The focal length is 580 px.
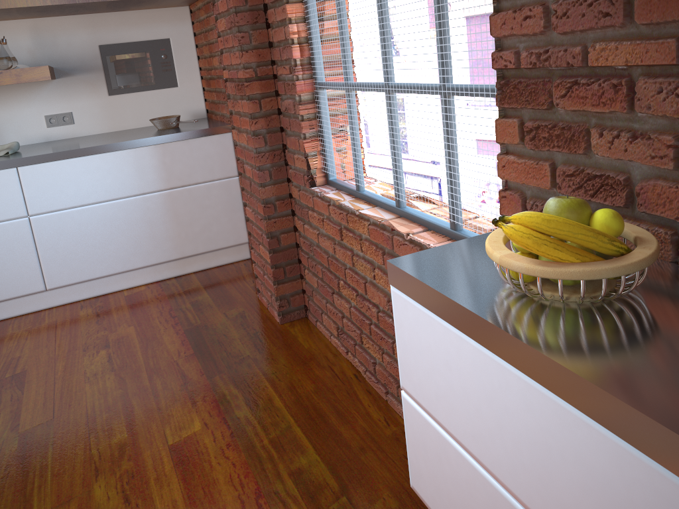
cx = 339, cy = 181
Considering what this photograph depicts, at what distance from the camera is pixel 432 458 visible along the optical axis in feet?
3.39

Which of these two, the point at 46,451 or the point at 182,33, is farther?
the point at 182,33

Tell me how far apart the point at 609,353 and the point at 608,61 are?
49cm

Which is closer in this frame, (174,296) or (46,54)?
(174,296)

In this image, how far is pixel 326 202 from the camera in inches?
89.8

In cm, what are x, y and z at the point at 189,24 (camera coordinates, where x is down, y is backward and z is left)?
(-108, -402, 103)

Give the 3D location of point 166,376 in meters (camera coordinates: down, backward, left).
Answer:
(0.81, -2.43, 0.72)

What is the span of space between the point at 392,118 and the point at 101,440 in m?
1.51

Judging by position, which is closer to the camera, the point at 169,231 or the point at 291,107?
the point at 291,107

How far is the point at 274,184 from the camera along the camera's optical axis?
265cm

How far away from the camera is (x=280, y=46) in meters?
2.44

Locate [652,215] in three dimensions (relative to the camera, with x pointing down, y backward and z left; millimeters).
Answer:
(54, -931, -500)

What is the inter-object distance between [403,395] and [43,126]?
3.43 m

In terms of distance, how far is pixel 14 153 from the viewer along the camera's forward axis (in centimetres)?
334

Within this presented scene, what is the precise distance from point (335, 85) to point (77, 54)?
2.36m

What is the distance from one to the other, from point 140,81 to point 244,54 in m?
1.74

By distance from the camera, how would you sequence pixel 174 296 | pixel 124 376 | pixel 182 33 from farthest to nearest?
1. pixel 182 33
2. pixel 174 296
3. pixel 124 376

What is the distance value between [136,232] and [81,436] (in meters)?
1.47

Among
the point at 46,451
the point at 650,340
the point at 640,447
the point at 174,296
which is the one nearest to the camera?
the point at 640,447

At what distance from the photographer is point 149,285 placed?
3471 millimetres

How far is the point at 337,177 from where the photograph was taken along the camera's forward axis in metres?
2.46

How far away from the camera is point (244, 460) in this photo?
73.4 inches

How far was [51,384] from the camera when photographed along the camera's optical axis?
2473mm
